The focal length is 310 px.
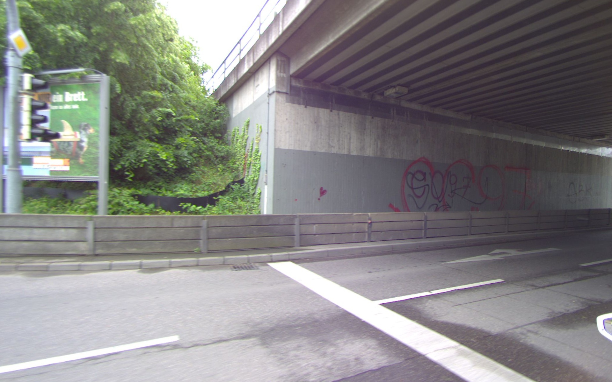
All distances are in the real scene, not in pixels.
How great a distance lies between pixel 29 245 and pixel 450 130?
14132mm

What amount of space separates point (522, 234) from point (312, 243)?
8504mm

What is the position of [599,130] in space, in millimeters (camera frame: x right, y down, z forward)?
(16257, -3347, 17555)

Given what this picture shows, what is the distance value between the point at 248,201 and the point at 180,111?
470cm

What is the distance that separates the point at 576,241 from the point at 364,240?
7332mm

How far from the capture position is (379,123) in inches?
459

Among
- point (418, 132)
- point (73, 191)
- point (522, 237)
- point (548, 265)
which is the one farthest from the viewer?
point (418, 132)

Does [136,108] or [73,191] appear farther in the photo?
[136,108]

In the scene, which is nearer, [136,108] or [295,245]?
[295,245]

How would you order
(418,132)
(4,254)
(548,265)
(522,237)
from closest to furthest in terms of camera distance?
(4,254) < (548,265) < (522,237) < (418,132)

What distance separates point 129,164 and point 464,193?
13708 millimetres

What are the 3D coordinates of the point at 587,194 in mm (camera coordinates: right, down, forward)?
(17528, 104, 19715)

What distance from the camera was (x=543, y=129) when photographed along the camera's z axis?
1714 centimetres

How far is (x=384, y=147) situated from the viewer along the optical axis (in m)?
11.8

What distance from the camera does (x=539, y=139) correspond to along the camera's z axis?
16937 millimetres

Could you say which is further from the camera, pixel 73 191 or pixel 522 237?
pixel 522 237

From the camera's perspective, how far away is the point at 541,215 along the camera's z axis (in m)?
12.7

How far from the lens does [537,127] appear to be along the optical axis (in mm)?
16897

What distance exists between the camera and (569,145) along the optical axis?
18424 millimetres

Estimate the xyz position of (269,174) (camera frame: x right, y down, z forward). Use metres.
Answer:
(-1.23, -0.56, 9.84)

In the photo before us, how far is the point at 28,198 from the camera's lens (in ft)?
31.4

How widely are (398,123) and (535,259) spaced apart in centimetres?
653

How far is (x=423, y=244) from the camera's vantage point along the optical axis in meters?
8.88
